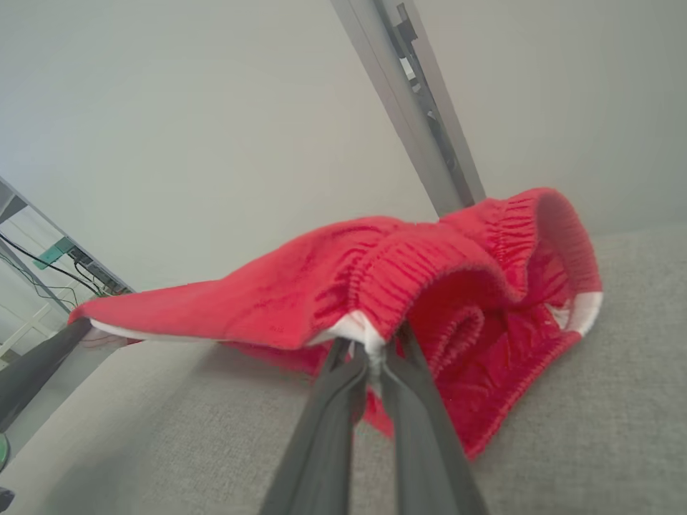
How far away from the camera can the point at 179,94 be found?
552 millimetres

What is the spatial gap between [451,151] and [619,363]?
0.37 m

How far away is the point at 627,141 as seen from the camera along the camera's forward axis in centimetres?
35.7

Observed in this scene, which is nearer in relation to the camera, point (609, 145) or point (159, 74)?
point (609, 145)

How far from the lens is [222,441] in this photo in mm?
212

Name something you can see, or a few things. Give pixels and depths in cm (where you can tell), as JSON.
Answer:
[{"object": "wall", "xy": [198, 108], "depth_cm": 55.5}, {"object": "red garment", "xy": [457, 285]}]

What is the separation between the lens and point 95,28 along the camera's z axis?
0.53 metres

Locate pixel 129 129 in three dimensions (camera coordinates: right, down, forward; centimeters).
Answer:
(-36.5, -21.8, 64.4)

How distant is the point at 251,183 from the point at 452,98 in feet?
1.15

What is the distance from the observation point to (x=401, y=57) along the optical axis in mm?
402

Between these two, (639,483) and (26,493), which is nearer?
(639,483)

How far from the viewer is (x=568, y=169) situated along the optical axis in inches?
15.83

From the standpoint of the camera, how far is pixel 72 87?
629 millimetres

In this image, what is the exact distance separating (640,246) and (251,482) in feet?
0.76

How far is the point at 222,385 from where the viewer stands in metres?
0.27

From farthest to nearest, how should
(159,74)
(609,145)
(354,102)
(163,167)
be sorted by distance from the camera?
1. (163,167)
2. (159,74)
3. (354,102)
4. (609,145)

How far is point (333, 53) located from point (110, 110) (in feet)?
1.41

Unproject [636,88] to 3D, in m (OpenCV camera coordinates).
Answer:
(0.283, -0.165, 0.326)
